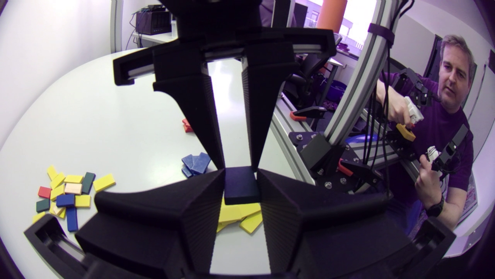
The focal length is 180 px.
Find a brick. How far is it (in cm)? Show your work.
Location: (240, 188)
Endpoints: (224, 186), (256, 184)
Span in pixels = sqrt((256 - 224)^2 + (186 - 184)^2) = 32 px
Real span: about 2.0 cm
Depth = focal length * real span / span in pixels = 180 * 2.0 / 32 = 11.2 cm
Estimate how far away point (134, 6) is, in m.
1.118
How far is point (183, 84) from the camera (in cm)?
9.6
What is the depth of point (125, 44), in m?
1.178
